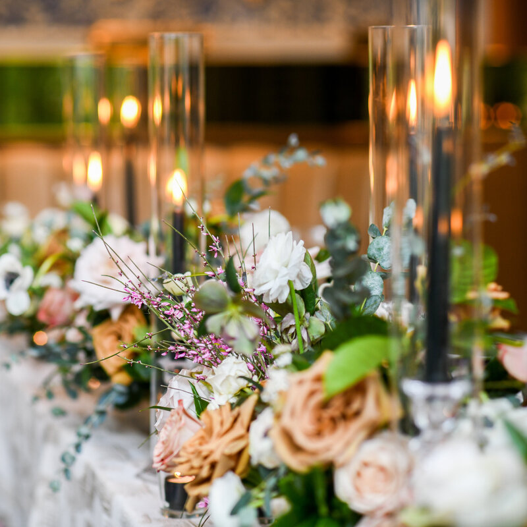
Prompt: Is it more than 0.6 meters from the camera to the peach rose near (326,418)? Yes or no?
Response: Yes.

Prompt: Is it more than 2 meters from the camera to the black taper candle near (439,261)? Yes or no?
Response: No.

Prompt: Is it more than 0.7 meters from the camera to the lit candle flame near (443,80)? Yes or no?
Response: Yes.

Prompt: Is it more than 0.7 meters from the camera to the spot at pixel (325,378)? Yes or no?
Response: Yes.

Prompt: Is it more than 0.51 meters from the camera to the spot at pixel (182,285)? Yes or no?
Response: Yes.

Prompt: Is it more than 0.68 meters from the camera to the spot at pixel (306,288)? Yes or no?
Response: Yes.

